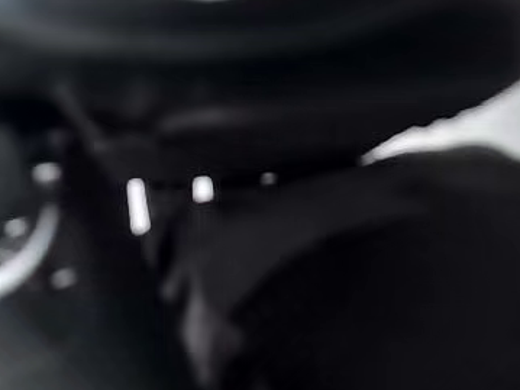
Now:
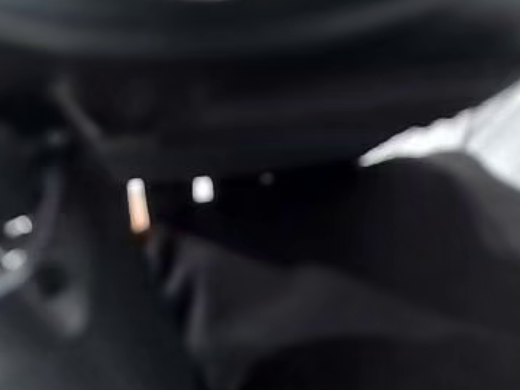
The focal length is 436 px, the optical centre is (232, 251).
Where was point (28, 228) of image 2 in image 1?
moved
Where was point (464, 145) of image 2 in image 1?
hidden
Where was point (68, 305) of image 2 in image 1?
moved
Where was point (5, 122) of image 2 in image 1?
on the gripper
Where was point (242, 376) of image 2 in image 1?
moved
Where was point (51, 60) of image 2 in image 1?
on the gripper
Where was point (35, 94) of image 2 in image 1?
on the gripper
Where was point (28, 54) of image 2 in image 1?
on the gripper
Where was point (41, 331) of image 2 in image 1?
on the gripper
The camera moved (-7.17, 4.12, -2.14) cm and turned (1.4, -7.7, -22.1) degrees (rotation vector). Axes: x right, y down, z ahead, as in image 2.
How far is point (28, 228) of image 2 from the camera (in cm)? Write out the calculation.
Match in image 1: it moved, so can't triangulate
Estimated depth ≈ 7.1 cm
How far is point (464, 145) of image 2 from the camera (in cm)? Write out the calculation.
Match in image 1: hidden, so can't triangulate
Estimated depth ≈ 110.4 cm
